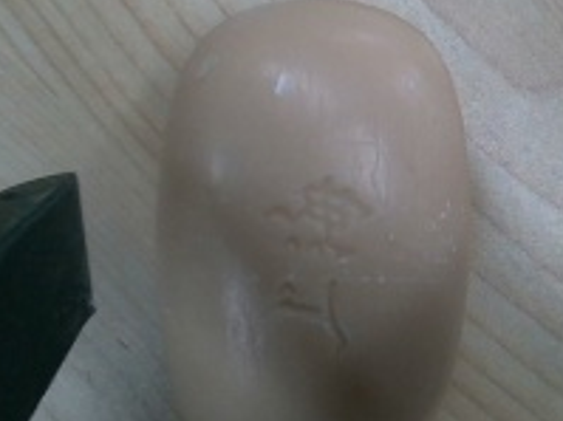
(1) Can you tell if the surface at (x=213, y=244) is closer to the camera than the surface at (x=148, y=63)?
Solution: yes
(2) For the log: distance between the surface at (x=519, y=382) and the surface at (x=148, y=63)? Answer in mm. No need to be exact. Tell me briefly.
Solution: Just about 106 millimetres.
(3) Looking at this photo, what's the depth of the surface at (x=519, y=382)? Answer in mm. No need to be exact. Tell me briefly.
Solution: That's 135 millimetres.
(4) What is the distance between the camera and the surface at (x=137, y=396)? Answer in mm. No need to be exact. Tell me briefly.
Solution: Maybe 136 millimetres.
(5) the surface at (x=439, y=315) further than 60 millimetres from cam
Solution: yes
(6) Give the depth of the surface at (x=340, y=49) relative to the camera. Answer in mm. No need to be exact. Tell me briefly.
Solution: 103 millimetres, roughly.
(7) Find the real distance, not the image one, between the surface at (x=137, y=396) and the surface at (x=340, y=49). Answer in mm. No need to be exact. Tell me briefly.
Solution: I get 86 millimetres.
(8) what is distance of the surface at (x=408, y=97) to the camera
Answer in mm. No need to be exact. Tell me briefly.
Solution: 104 millimetres from the camera.
